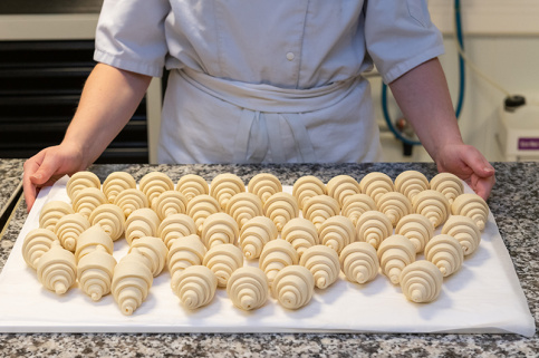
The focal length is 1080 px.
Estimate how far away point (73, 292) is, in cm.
141.1
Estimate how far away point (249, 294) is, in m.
1.359
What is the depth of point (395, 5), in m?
1.767
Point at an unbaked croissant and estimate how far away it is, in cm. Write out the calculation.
Pixel: (131, 282)
Edge pixels: (126, 315), (135, 249)
Size in pixels = √((135 - 126)² + (315 - 249)²) = 67 px
Real size ≈ 8.5 cm
Depth = focal length × real size / size in pixels = 1080 × 8.5 / 67 = 137.0 cm
